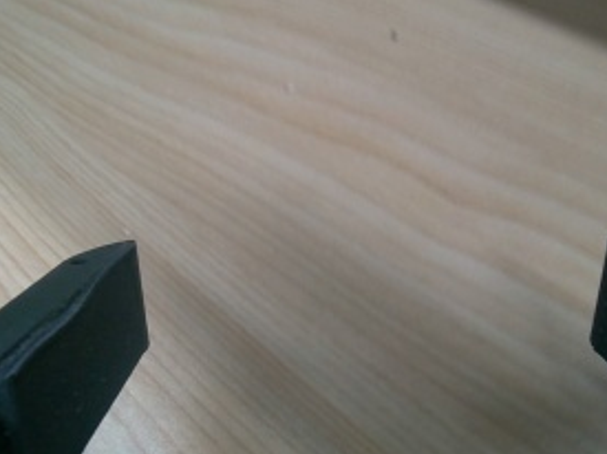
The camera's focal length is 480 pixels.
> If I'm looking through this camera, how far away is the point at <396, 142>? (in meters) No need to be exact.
It's 0.16 meters away.
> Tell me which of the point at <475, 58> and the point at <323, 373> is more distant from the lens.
The point at <475, 58> is the more distant one.
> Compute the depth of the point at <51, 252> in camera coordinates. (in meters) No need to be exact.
It's 0.16 meters away.
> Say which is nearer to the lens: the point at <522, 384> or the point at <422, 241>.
Pretty sure it's the point at <522, 384>.
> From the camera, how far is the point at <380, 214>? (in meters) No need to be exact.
Depth: 0.15 meters.
